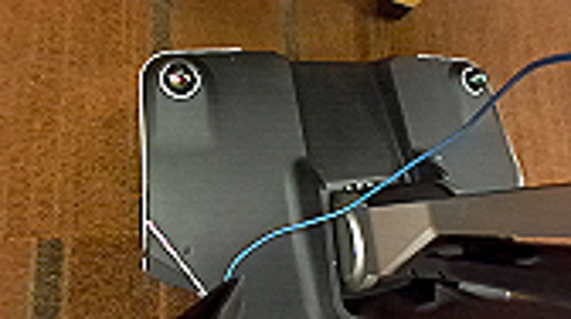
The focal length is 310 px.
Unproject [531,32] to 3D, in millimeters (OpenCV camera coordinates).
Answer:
(881, -457, 1100)

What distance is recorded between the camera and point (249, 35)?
2.573ft

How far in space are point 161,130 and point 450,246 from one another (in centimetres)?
36.5

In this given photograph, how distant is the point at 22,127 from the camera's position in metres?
0.620

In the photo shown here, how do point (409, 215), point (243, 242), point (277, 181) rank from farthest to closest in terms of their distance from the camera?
1. point (277, 181)
2. point (243, 242)
3. point (409, 215)

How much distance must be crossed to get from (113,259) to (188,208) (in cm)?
35.7

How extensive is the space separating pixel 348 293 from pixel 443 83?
41.8 cm

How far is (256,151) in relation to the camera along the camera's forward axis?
1.426 feet

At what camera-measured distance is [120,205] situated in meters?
0.644

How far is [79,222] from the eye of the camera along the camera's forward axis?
62.2 centimetres

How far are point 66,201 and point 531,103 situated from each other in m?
1.385

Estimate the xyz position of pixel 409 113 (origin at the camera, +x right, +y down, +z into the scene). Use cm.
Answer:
(21.5, -8.0, 53.4)

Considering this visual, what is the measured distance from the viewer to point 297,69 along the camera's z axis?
54.4 centimetres

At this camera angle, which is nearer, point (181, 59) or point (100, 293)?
point (181, 59)

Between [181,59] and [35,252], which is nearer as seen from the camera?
[181,59]

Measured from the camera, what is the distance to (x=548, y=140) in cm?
104.0

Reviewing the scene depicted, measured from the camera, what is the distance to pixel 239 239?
15.43 inches
